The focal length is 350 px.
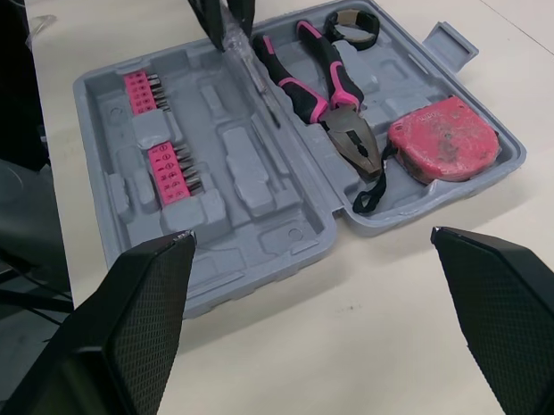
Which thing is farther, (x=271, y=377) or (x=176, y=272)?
(x=271, y=377)

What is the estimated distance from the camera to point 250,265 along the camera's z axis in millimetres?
200

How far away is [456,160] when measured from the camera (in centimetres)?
20.3

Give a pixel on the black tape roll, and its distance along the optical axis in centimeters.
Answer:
(355,27), 29.6 centimeters

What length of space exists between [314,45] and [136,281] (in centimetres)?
25.6

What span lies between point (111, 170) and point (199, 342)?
0.13m

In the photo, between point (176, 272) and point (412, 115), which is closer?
point (176, 272)

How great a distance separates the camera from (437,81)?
247 mm

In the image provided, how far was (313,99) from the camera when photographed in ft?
0.78

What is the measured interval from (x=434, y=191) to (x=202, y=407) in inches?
6.56

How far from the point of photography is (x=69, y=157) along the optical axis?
0.797ft

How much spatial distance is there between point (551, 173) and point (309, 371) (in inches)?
7.73

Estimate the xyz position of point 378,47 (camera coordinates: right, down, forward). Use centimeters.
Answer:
(8.2, -12.8, 28.0)

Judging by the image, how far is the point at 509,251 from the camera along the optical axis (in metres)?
0.07

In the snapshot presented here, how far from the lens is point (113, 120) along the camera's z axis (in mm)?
252

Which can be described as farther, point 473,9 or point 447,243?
point 473,9

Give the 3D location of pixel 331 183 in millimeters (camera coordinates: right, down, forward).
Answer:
(32, -14, 207)

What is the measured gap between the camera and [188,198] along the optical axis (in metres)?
0.20
